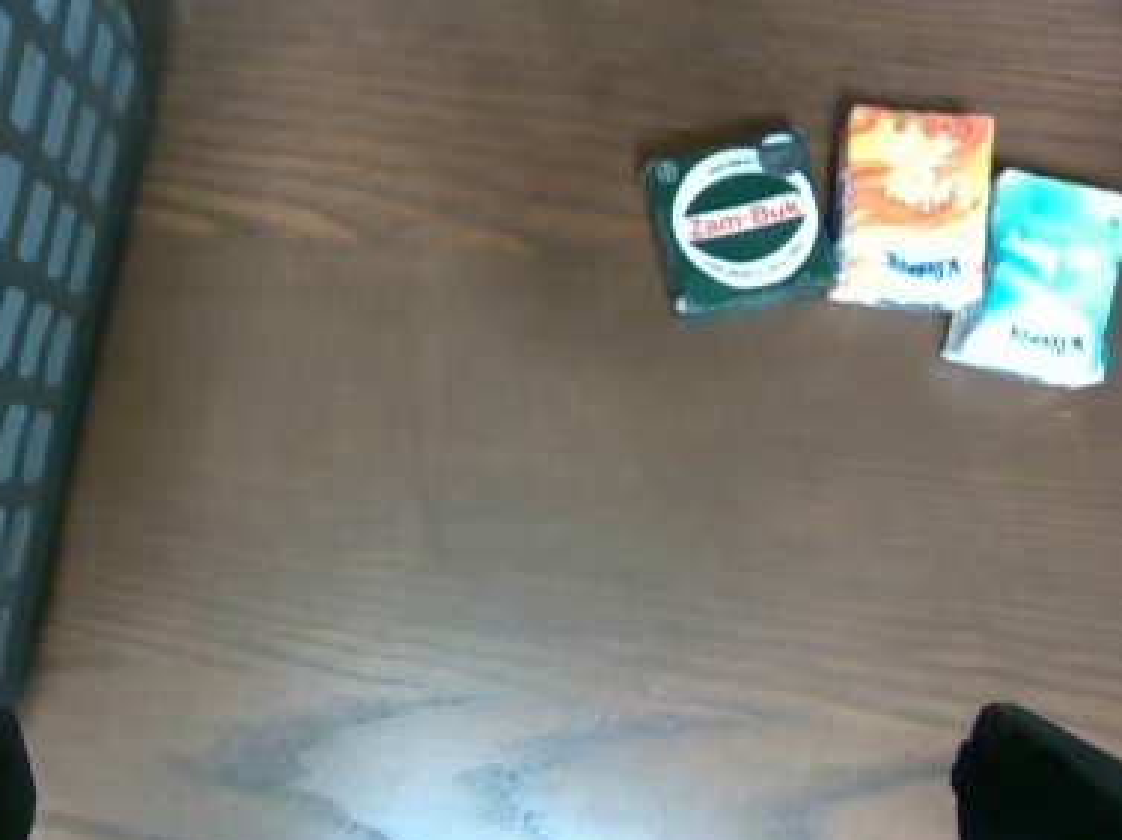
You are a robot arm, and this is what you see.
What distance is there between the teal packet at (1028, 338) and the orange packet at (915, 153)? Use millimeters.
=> 81
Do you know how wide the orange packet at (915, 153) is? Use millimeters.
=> 54
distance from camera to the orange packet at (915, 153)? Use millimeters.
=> 365
